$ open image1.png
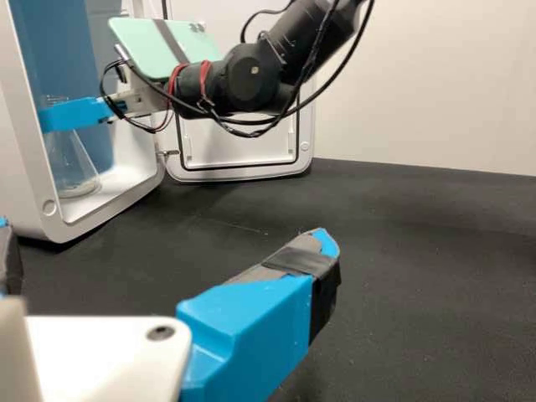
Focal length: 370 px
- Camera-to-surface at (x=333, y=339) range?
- 12.4 inches
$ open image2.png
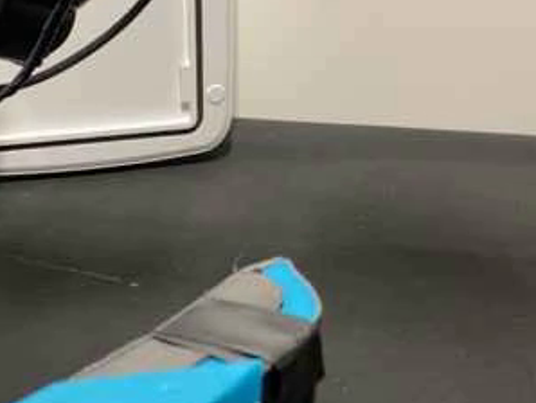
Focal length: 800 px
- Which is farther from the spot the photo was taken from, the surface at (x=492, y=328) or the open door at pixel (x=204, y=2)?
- the open door at pixel (x=204, y=2)
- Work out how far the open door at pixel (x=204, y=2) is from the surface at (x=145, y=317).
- 11.8 inches
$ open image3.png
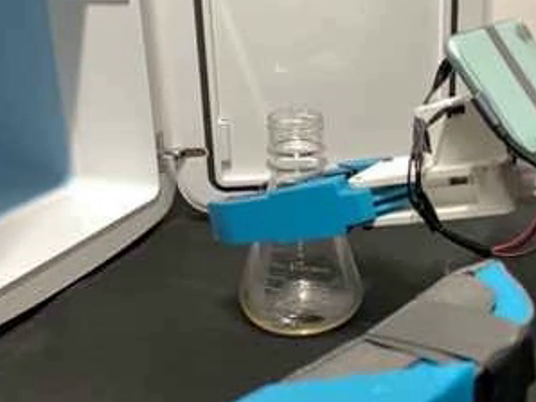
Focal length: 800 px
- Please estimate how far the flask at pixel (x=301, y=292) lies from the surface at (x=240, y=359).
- 2.1 inches
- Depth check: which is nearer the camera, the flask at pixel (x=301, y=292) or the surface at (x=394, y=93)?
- the flask at pixel (x=301, y=292)
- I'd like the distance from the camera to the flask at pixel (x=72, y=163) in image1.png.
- 21.0 inches
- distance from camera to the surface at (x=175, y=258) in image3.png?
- 24.3 inches
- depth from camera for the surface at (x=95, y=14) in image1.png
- 22.3 inches
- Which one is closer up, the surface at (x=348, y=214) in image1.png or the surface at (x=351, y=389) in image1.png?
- the surface at (x=351, y=389) in image1.png
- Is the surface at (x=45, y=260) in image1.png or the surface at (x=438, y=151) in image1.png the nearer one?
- the surface at (x=45, y=260) in image1.png
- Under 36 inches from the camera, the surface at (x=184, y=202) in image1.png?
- yes
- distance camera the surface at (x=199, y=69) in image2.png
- 26.0 inches
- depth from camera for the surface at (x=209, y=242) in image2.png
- 21.3 inches
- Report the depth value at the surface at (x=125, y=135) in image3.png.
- 26.5 inches
